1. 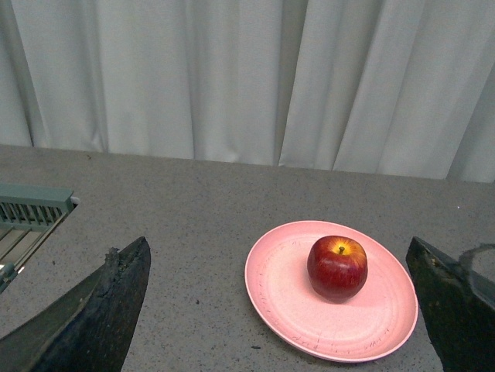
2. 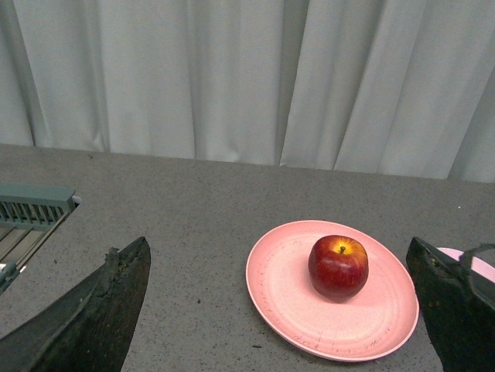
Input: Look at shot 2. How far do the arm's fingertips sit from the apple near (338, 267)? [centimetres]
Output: 30.4
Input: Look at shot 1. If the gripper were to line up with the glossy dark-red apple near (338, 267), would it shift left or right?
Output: right
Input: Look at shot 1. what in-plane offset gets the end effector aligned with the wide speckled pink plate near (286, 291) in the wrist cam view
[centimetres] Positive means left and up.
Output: (-4.4, -26.4)
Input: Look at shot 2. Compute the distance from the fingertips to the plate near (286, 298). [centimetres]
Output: 34.0
